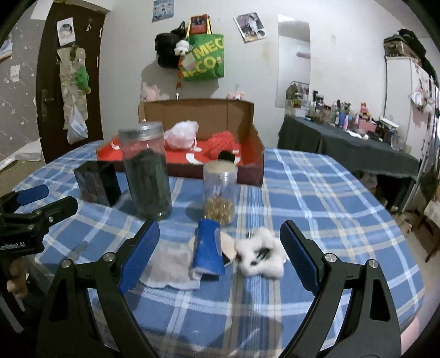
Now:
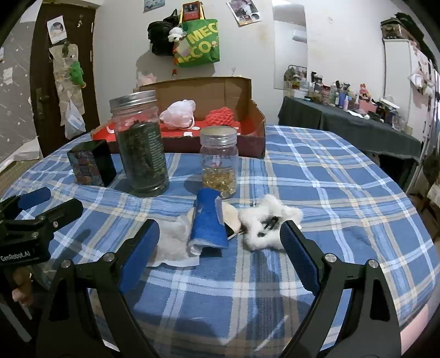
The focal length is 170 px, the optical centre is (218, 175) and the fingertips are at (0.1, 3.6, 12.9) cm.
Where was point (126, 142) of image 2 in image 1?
[133, 169]
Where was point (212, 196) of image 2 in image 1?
[212, 228]
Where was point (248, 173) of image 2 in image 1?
[246, 202]
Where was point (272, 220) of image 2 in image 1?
[264, 251]
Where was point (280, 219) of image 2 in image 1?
[271, 250]
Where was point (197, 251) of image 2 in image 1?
[198, 276]
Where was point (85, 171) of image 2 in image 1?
[91, 189]
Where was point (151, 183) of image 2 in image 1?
[156, 209]
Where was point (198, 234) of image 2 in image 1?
[199, 263]
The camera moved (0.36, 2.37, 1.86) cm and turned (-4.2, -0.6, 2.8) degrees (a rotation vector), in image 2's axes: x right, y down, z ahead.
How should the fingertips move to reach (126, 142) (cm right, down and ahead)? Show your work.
Match in image 1: (133, 169)
Lens distortion: too large to triangulate
Depth ≈ 16.6 cm
Right of the camera ≈ -10.2 cm
Down from the camera ≈ -3.7 cm
From the fingertips = (right, down, depth) - fingertips = (-10.2, -3.7, 16.6) - (0.1, 3.6, 12.9) = (-10.3, -7.3, 3.7) cm
Is that point where the fingertips would close? no
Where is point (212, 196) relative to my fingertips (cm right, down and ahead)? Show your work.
Match in image 1: (212, 228)
Lens distortion: too large to triangulate
Depth ≈ 16.8 cm
Right of the camera = (x - centre x) * depth / focal length = (212 - 218) * 16.8 / 170 = -0.6 cm
Down from the camera = (y - centre y) * depth / focal length = (196 - 175) * 16.8 / 170 = 2.1 cm
From the fingertips = (right, down, depth) - fingertips = (-0.6, 2.1, 16.8) - (0.1, 3.6, 12.9) = (-0.7, -1.5, 3.9) cm
Is that point where the fingertips would close? no
